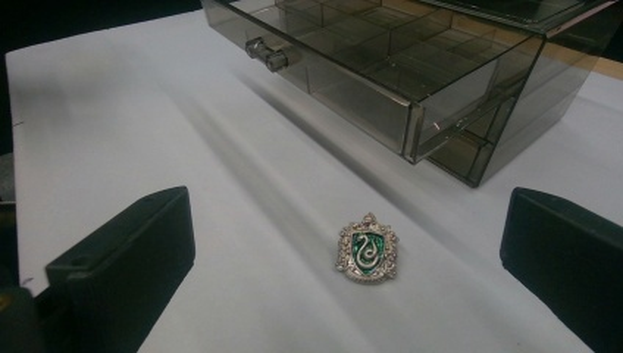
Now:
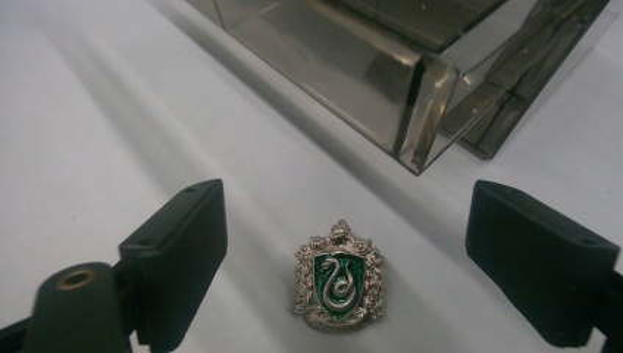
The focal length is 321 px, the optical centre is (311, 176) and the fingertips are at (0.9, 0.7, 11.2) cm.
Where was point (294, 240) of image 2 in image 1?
[337, 227]
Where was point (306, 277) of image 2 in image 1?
[345, 246]
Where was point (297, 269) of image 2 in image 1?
[340, 242]
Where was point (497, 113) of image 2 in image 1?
[477, 154]
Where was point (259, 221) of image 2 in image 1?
[313, 216]
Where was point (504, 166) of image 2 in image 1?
[490, 194]
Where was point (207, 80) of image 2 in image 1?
[279, 129]
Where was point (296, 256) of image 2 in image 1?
[339, 234]
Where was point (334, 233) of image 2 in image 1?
[365, 219]
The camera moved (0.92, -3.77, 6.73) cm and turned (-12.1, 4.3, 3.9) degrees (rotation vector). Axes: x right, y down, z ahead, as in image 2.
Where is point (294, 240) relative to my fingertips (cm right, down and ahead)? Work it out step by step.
Match in image 1: (337, 227)
Lens distortion: small
Without the rotation = (337, 227) rotated by (12.1, -4.3, -3.9) degrees = (314, 158)
Shift in y = 158 - 240 = -82 px
Pixels from centre = 158 - 176 = -18 px
Depth = (focal length * move down - pixels from centre * move ahead) / shift = (321 * (-3.77) - (-18) * 6.73) / (-82) = (-1210.17 - (-121.14)) / (-82) = -1089.03 / (-82) = 13.3 cm
Right of the camera = (x - centre x) * depth / focal length = (294 - 311) * 13.3 / 321 = -0.7 cm
Down from the camera = (y - centre y) * depth / focal length = (240 - 176) * 13.3 / 321 = 2.7 cm
Offset = (right, down, depth) - fingertips = (-0.7, 2.7, 13.3) - (0.9, 0.7, 11.2) = (-1.6, 2.0, 2.1) cm
Is that point where the fingertips would close? no
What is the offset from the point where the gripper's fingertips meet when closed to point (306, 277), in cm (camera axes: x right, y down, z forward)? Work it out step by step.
Match in image 1: (345, 246)
Lens distortion: small
Without the rotation = (345, 246) rotated by (12.1, -4.3, -3.9) degrees = (323, 175)
Shift in y = 175 - 277 = -102 px
Pixels from centre = 175 - 176 = -1 px
Depth = (focal length * move down - pixels from centre * move ahead) / shift = (321 * (-3.77) - (-1) * 6.73) / (-102) = (-1210.17 - (-6.73)) / (-102) = -1203.44 / (-102) = 11.8 cm
Right of the camera = (x - centre x) * depth / focal length = (306 - 311) * 11.8 / 321 = -0.2 cm
Down from the camera = (y - centre y) * depth / focal length = (277 - 176) * 11.8 / 321 = 3.7 cm
Offset = (right, down, depth) - fingertips = (-0.2, 3.7, 11.8) - (0.9, 0.7, 11.2) = (-1.1, 3.0, 0.6) cm
Is that point where the fingertips would close? no
